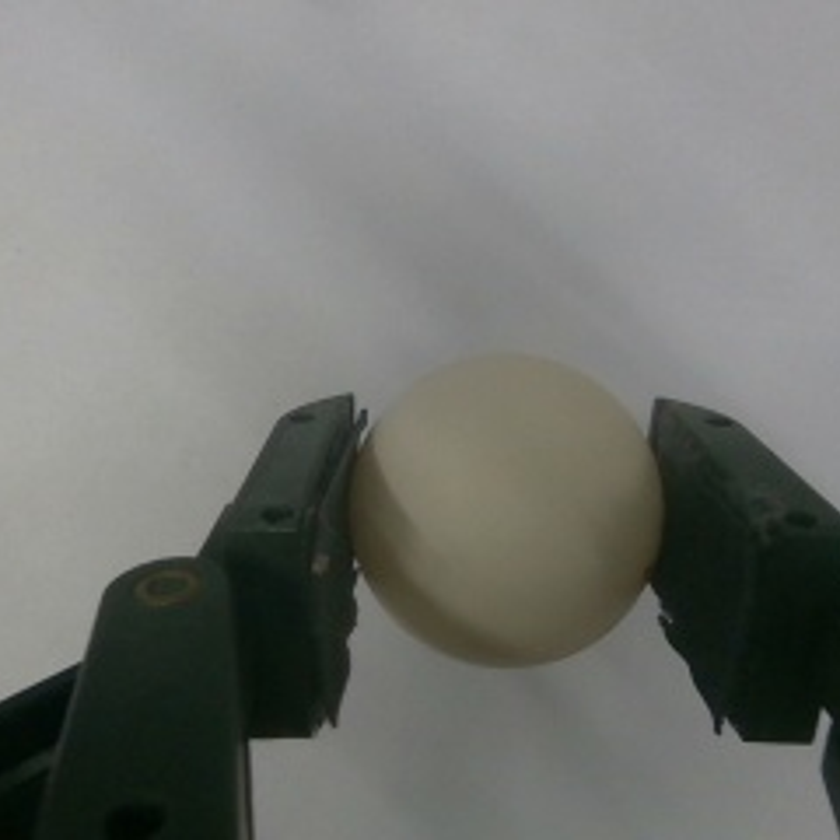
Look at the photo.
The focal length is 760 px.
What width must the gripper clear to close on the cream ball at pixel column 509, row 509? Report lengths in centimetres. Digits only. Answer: 3.6
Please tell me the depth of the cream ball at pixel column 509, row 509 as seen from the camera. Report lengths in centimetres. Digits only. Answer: 8.1
